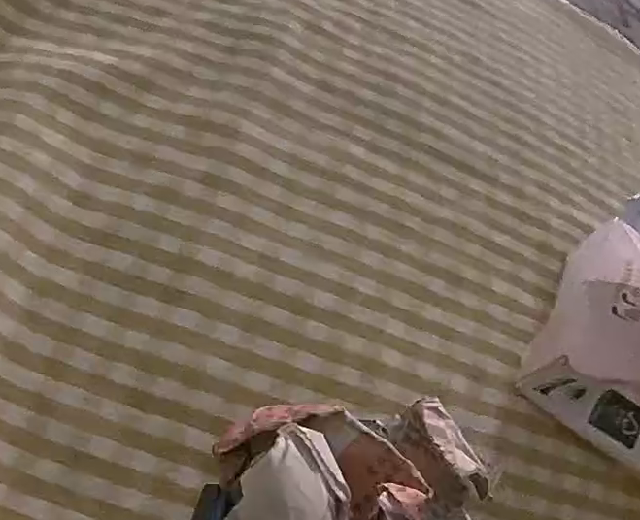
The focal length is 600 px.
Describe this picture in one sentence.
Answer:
A checked cloth fills most of the view, with a crumpled, patterned item at the bottom and a pale package with dark printing at the right edge.
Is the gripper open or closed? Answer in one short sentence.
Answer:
It can't be told from this photo, because the gripper's jaws aren't clearly visible.
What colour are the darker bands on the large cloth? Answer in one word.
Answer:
Olive
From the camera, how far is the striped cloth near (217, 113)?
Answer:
~7.5 inches
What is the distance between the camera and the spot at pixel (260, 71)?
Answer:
~8.1 inches
